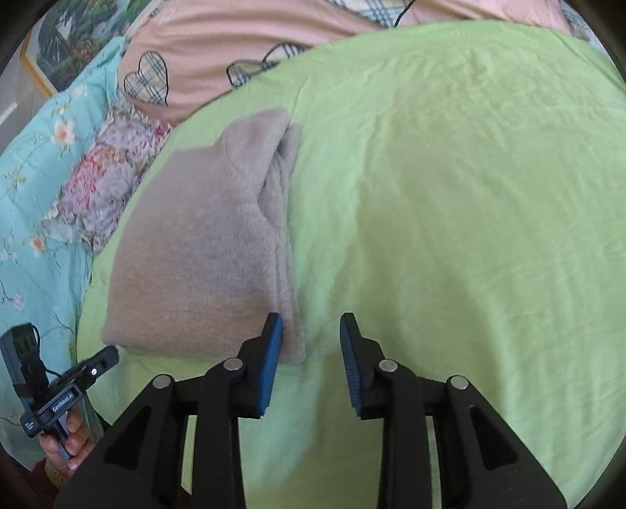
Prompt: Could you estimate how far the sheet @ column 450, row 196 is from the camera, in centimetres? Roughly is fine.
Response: 15

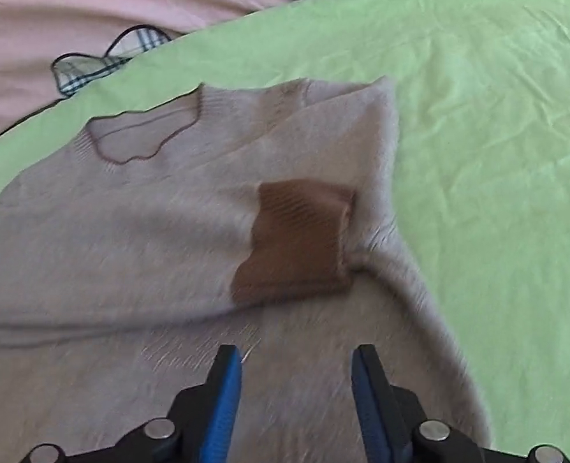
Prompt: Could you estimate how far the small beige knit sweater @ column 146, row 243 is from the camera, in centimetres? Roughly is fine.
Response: 27

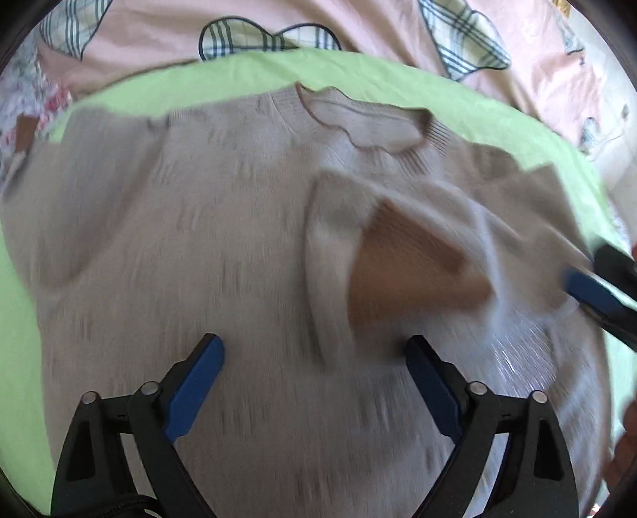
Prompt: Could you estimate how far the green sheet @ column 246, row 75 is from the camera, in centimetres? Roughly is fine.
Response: 24

